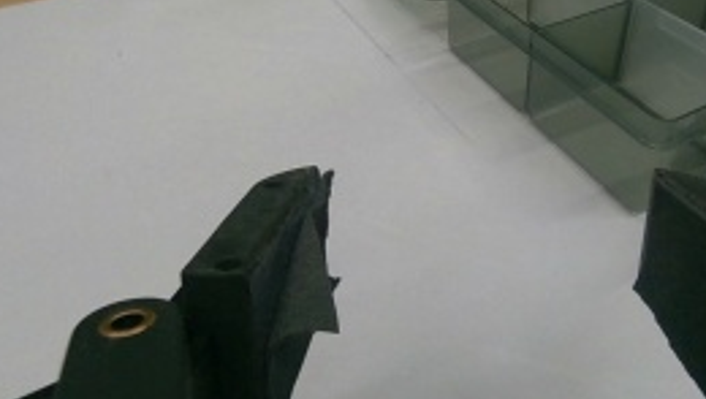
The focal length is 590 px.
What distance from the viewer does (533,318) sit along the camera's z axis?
166 millimetres

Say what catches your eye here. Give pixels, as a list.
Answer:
- box (612, 63)

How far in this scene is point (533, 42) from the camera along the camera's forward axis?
0.200 m

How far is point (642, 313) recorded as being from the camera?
0.533 feet

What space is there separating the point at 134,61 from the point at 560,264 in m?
0.219

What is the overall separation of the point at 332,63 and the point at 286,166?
0.070 meters

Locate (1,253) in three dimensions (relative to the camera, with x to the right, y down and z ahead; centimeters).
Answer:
(-11.5, 1.8, 20.9)

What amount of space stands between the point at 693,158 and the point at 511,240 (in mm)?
62

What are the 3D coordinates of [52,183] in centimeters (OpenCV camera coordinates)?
(-11.1, -0.6, 23.3)

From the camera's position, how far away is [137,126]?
0.253 m

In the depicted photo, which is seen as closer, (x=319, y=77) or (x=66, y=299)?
(x=66, y=299)

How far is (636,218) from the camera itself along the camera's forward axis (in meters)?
0.187

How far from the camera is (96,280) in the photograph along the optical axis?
0.644 ft

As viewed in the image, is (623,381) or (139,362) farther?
(623,381)

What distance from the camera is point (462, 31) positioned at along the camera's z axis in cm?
25.0

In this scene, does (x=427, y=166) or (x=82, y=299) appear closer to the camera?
(x=82, y=299)

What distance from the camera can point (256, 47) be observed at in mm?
288

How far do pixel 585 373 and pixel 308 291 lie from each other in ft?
0.324
